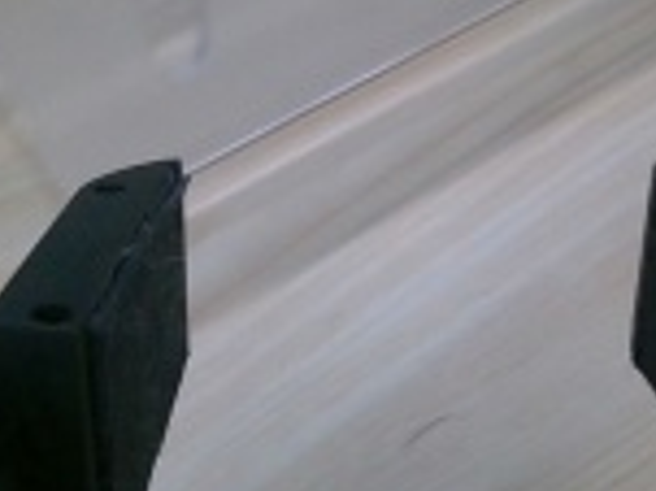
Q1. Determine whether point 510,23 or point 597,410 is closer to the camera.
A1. The nearer one is point 597,410.

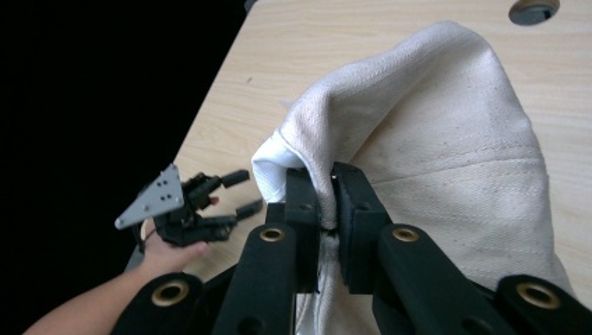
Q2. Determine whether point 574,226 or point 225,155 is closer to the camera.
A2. The nearer one is point 574,226.

